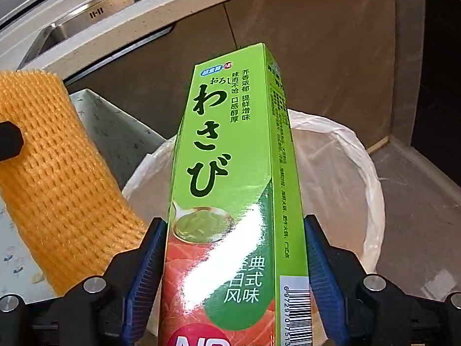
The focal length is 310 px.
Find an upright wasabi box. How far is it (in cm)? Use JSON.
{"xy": [237, 212], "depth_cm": 10.6}
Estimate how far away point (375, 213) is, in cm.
21.1
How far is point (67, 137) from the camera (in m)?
0.158
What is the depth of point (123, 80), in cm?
54.8
